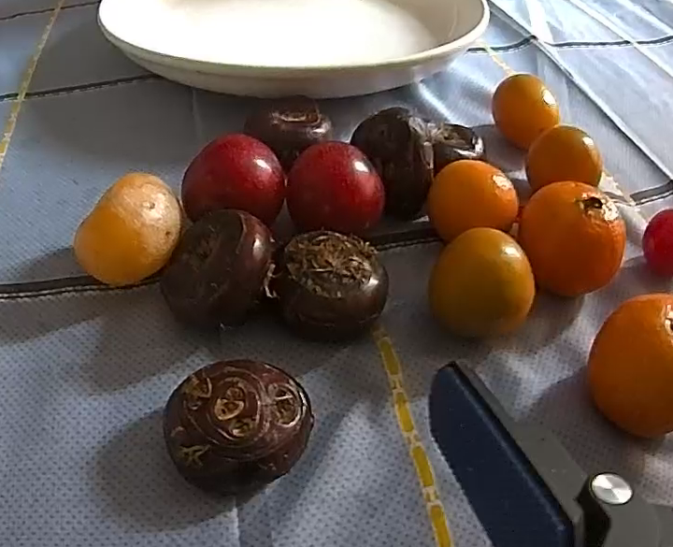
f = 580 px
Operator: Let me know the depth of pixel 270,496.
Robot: Around 15.8 cm.
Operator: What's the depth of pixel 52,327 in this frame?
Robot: Around 19.1 cm.
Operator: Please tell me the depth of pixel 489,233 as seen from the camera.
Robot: Around 19.3 cm.
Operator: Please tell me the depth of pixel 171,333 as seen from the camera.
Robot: Around 19.6 cm.
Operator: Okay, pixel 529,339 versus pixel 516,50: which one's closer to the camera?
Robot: Pixel 529,339.
